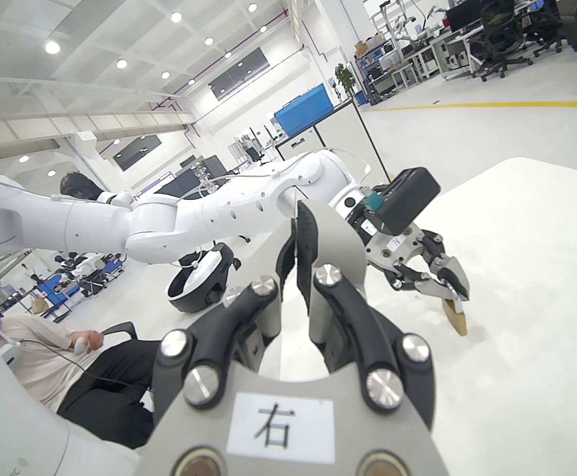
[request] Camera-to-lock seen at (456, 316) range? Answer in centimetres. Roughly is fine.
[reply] 29 cm.
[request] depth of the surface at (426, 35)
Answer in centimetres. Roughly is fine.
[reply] 460 cm.
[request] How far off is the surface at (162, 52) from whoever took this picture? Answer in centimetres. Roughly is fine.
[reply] 493 cm.
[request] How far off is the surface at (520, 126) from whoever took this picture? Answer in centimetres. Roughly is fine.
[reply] 190 cm.
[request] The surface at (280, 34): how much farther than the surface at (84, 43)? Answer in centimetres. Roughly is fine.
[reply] 229 cm.
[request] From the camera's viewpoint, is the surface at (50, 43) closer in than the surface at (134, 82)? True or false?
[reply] True.
